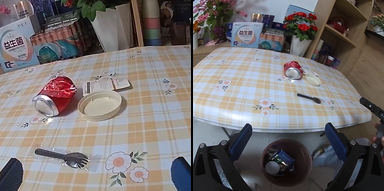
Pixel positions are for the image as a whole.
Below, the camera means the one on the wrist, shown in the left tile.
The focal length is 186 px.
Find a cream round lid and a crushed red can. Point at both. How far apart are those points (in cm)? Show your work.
Cream round lid: pixel (99, 104), depth ≈ 40.3 cm
Crushed red can: pixel (54, 95), depth ≈ 40.5 cm
Gap across the image ≈ 10.1 cm
Depth gap = 40.5 − 40.3 = 0.2 cm
Straight-line distance = √(gap across the image² + depth gap²) = √(10.1² + 0.2²) = 10.1 cm
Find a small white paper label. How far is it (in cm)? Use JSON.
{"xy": [106, 84], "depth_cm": 44.5}
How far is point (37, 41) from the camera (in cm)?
70.9
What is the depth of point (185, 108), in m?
0.33
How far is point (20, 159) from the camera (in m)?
0.32
